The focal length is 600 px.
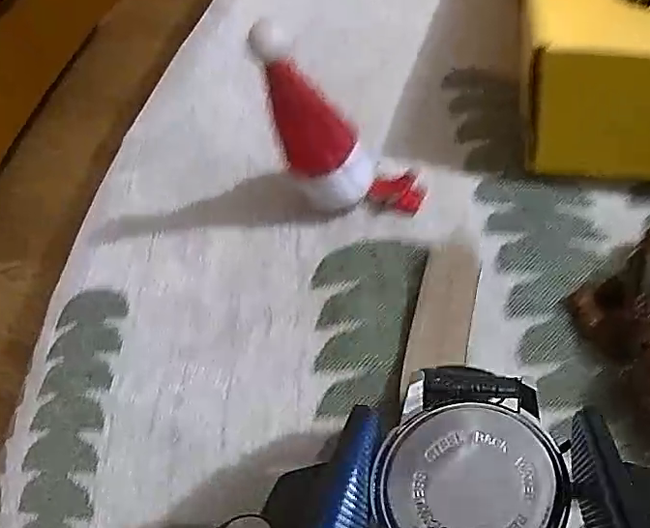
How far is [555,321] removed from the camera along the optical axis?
6.99 inches

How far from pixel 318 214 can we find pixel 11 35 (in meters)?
0.856

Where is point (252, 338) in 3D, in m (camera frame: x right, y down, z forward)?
(-0.024, 0.024, 0.192)

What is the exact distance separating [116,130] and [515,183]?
920 mm

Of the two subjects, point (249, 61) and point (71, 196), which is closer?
point (249, 61)

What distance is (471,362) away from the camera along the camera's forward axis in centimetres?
17.3

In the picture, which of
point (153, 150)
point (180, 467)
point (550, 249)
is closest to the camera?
point (180, 467)

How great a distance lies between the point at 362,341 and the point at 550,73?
0.349 feet

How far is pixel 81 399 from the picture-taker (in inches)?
7.74

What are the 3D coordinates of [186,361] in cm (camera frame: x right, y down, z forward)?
(-4.7, 3.1, 19.3)

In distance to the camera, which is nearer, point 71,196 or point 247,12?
point 247,12

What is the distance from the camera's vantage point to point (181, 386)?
0.187m

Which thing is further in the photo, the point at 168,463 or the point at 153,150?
the point at 153,150

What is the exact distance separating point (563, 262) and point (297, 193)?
102 mm

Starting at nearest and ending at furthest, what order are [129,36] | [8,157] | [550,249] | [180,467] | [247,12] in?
1. [180,467]
2. [550,249]
3. [247,12]
4. [8,157]
5. [129,36]

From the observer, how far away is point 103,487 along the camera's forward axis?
0.168m

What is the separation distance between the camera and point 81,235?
0.893 ft

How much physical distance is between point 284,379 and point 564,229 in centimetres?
11.0

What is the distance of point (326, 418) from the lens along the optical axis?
16.7cm

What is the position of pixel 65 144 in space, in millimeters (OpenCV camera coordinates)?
(-475, -208, 990)

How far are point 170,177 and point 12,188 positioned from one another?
2.758 feet

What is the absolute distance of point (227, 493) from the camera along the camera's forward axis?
0.515ft

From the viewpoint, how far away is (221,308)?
20.5 cm
